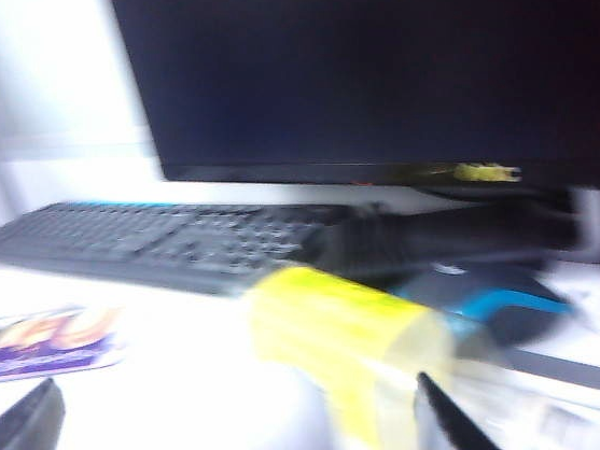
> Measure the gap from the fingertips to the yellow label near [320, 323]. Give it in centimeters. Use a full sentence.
From the fingertips, the distance to the yellow label near [320, 323] comes to 13.5 cm.
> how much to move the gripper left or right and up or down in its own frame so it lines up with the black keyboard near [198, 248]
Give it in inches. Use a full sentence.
Aligning the claw with the black keyboard near [198, 248] in gripper coordinates takes 2.8 in left and 6.8 in down.
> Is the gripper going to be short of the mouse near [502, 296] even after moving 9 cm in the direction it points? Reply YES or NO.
YES
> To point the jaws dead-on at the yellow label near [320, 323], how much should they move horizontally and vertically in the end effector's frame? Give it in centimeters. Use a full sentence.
The alignment correction needed for the yellow label near [320, 323] in the tool frame is 2.2 cm right and 8.9 cm down.
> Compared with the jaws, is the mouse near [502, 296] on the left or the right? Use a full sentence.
Aligning the TCP with the mouse near [502, 296] requires a shift to the right.
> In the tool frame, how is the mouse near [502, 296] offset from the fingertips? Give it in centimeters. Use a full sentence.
Using the gripper's own axes, the move from the fingertips to the mouse near [502, 296] is 11.5 cm right, 9.4 cm down and 12.4 cm forward.
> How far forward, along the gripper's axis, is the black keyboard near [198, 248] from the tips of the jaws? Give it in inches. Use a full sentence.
In the pointing direction, the distance still to close between the jaws and the black keyboard near [198, 248] is 10.2 in.
